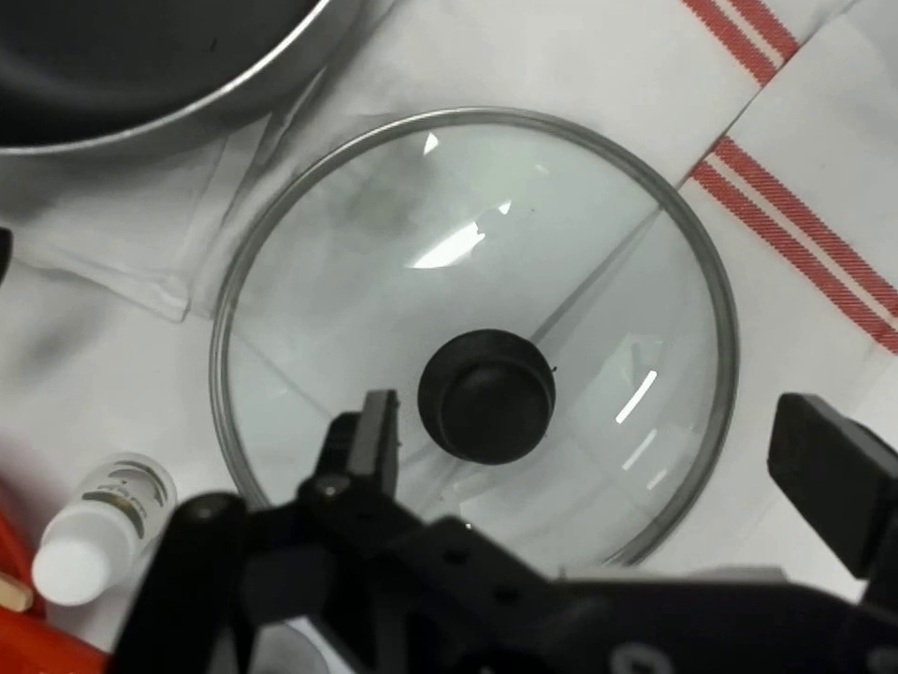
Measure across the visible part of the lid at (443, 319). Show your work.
True size ≈ 24.8 cm
Opposite edges: (230, 271), (735, 385)
Size in pixels = √((735 − 230)² + (385 − 271)²) = 518 px
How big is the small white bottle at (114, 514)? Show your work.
True size ≈ 7.6 cm
Opposite edges: (45, 598), (157, 464)
Size in pixels = √((157 − 45)² + (598 − 464)²) = 175 px
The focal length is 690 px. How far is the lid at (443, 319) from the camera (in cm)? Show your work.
Depth = focal length × true size / size in pixels = 690 × 24.8 / 518 = 33.0 cm
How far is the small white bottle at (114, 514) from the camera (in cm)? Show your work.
Depth = focal length × true size / size in pixels = 690 × 7.6 / 175 = 30.0 cm
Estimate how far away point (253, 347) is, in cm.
32.6
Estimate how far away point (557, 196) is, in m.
0.317
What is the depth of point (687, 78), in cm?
30.9
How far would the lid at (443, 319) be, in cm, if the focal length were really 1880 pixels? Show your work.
Depth = focal length × true size / size in pixels = 1880 × 24.8 / 518 = 90.0 cm
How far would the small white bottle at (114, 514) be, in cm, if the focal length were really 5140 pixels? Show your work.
Depth = focal length × true size / size in pixels = 5140 × 7.6 / 175 = 223.2 cm
